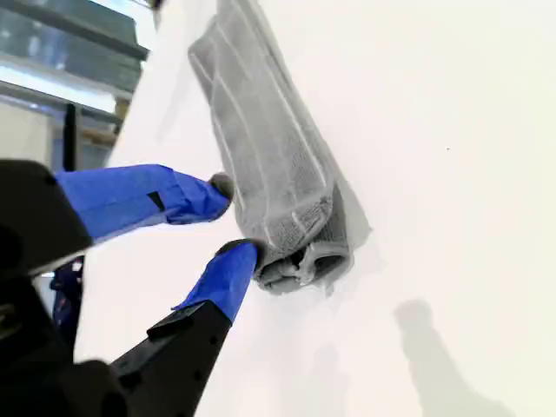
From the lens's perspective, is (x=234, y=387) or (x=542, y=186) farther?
(x=234, y=387)

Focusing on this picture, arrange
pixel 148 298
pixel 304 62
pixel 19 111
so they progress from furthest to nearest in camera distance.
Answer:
1. pixel 19 111
2. pixel 148 298
3. pixel 304 62

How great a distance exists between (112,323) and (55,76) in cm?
286.8

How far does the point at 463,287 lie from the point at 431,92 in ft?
0.334

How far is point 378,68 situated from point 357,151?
5.2cm

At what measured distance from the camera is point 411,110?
0.217m

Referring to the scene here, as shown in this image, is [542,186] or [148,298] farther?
[148,298]

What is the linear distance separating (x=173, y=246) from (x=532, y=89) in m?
0.375

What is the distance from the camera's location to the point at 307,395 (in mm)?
249

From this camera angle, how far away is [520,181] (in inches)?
6.54

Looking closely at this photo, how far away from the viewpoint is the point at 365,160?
9.37 inches

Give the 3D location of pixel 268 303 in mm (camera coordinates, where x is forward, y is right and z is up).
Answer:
(293, -9, -72)

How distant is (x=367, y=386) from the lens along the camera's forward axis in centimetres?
21.3

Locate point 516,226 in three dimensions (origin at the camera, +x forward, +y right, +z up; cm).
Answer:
(16.5, 9.8, -0.8)

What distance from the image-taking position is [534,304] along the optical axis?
155 millimetres

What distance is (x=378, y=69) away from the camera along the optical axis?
9.54 inches

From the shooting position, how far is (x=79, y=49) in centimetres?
300.9

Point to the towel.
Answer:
(268,147)
